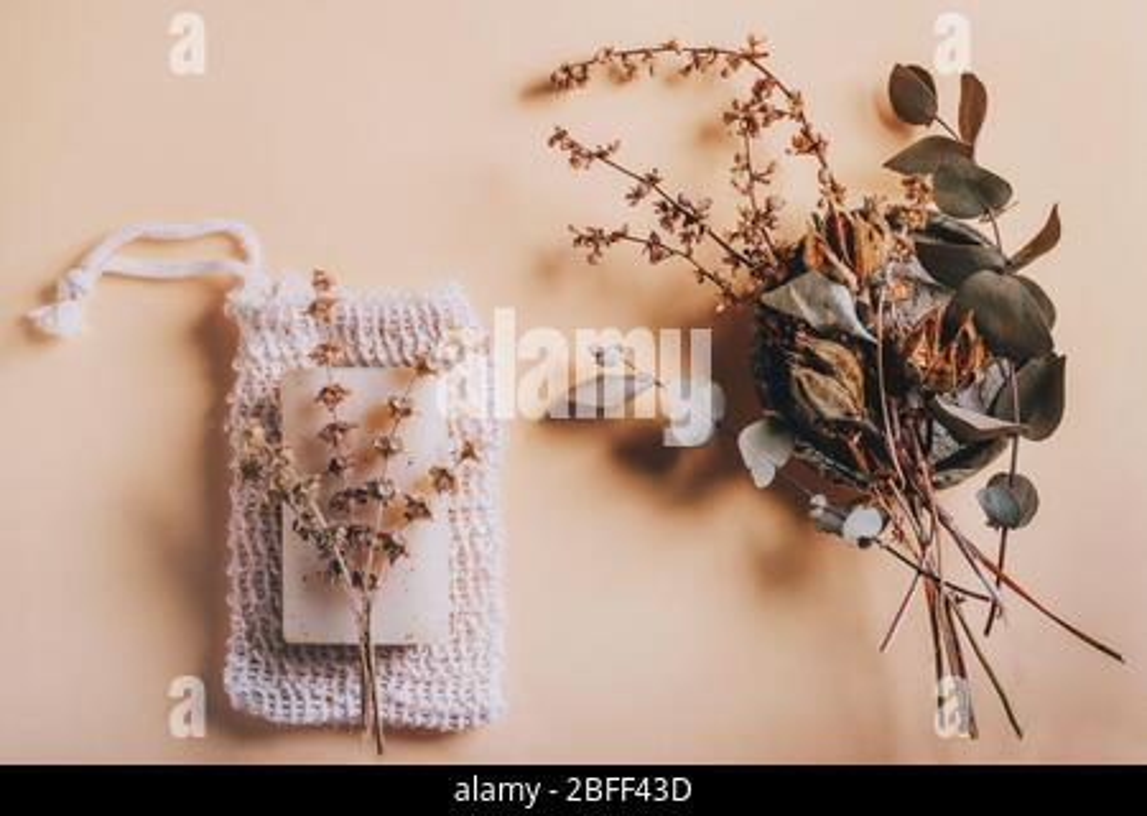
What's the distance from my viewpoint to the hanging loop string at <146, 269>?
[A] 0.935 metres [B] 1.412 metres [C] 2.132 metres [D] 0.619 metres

D

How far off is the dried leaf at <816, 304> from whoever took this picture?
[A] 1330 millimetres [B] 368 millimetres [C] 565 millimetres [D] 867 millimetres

C

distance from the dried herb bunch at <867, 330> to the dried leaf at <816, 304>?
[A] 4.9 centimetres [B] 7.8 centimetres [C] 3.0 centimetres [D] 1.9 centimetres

D

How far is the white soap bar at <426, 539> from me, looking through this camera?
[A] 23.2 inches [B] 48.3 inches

A

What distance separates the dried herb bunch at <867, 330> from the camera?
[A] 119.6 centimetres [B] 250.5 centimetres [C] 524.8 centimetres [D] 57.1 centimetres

D

